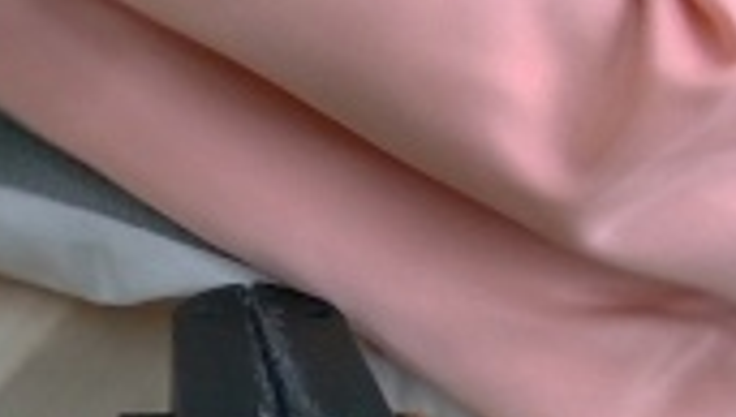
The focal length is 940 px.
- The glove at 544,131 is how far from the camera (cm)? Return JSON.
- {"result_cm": 9.8}
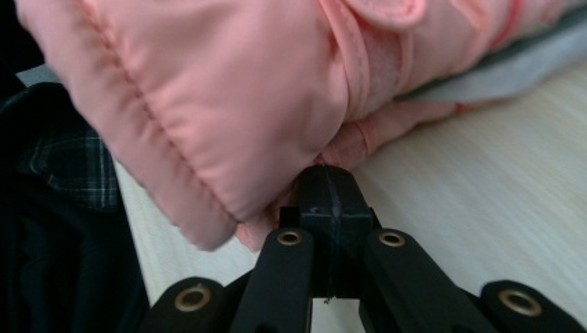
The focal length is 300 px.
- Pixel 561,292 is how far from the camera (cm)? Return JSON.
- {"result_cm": 9.6}
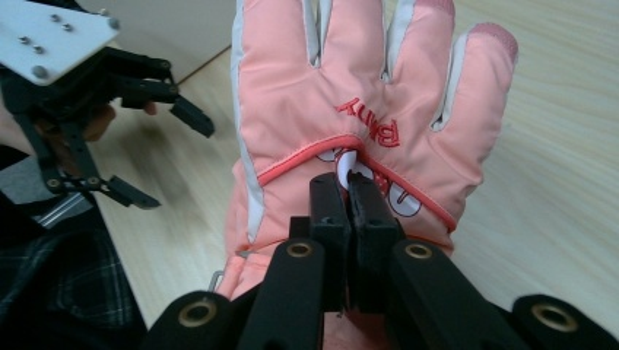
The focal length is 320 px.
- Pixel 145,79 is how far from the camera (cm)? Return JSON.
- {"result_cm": 26.8}
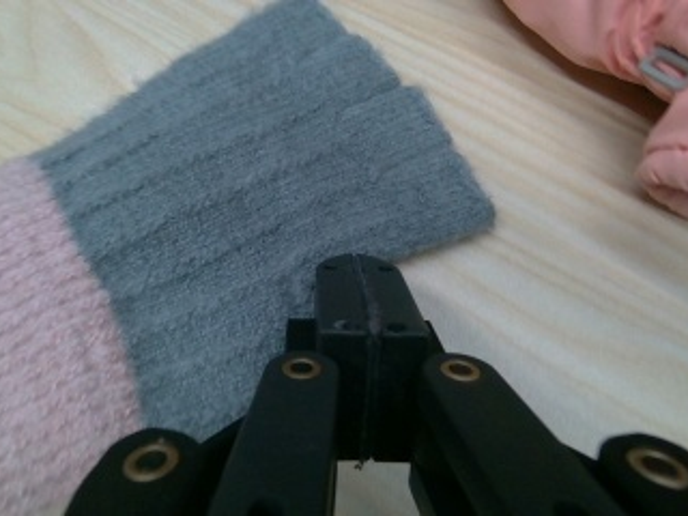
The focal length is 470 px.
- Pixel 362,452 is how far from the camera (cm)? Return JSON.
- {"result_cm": 7.8}
